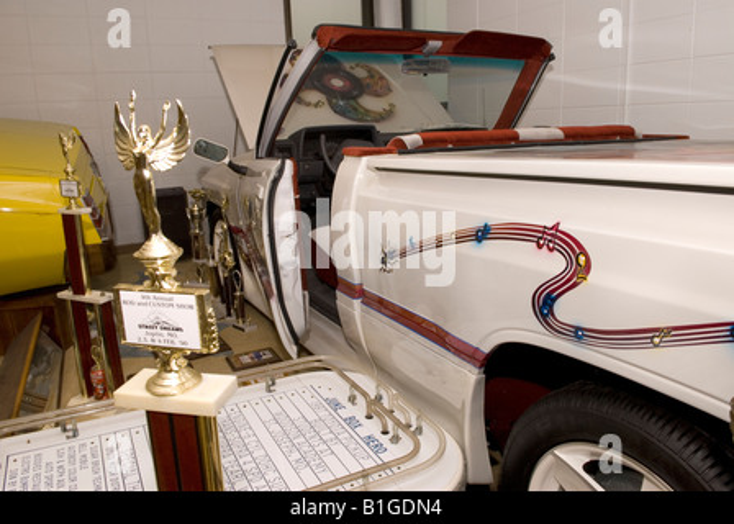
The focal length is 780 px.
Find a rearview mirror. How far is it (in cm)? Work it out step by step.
Position in the image: (425, 66)
Endpoints: (400, 69), (449, 64)
Size in the image = sqrt((449 - 400)^2 + (69 - 64)^2) = 49 px
Real size ≈ 22.9 cm
Distance from the camera = focal length * real size / size in the image = 780 * 22.9 / 49 = 364.5 cm
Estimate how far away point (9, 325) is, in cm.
411.8
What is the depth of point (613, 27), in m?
4.46
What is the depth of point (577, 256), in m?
1.87
